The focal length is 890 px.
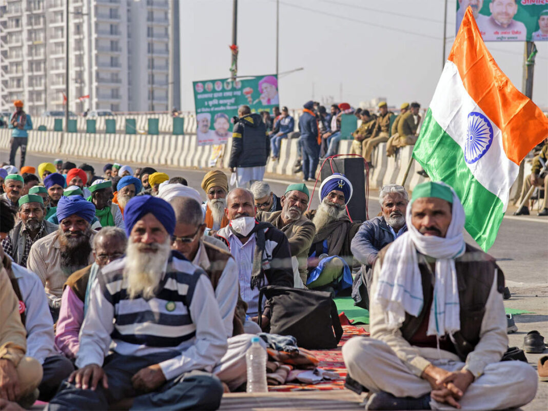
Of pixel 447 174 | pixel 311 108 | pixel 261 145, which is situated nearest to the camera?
pixel 447 174

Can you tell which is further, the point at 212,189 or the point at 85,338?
the point at 212,189

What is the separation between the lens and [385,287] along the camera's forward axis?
4.36 m

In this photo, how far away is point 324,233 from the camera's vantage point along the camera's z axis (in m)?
9.19

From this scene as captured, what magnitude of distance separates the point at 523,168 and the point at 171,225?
1453 centimetres

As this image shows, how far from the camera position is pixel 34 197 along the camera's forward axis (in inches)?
299

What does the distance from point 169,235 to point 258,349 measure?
2.93 ft

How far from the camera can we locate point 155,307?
4.20m

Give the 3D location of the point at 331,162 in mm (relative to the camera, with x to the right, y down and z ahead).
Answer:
(727, -543, 11266)

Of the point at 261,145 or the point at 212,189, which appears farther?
the point at 261,145

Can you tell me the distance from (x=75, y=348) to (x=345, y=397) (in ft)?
4.69

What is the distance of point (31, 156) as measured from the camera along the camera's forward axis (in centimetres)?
3744

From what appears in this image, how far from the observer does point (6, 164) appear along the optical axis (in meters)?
15.9

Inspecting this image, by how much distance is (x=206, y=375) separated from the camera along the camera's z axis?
4254 millimetres

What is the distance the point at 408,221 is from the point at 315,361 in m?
1.69

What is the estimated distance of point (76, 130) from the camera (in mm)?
45594

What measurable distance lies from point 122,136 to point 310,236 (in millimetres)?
27286

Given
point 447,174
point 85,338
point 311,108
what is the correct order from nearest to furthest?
point 85,338, point 447,174, point 311,108

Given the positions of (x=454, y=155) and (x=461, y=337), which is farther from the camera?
(x=454, y=155)

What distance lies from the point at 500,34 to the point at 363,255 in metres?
14.1

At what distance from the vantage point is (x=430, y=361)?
14.6 feet

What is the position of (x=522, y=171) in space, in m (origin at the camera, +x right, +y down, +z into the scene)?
(4.96, -0.68, 17.84)

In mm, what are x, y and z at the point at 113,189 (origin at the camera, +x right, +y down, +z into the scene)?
(-2230, -221, 12438)
